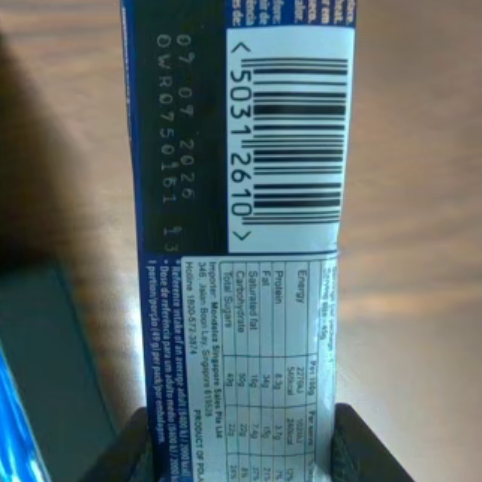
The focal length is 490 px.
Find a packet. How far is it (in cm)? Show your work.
Pixel: (238, 63)
Edges: (139, 267), (336, 267)
Apparent size = 336 - 139 = 197 px
Real size ≈ 3.0 cm
Distance = focal length · real size / apparent size = 490 · 3.0 / 197 = 7.5 cm
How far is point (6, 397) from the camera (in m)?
0.270
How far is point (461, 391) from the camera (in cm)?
29.8
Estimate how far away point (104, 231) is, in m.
0.300
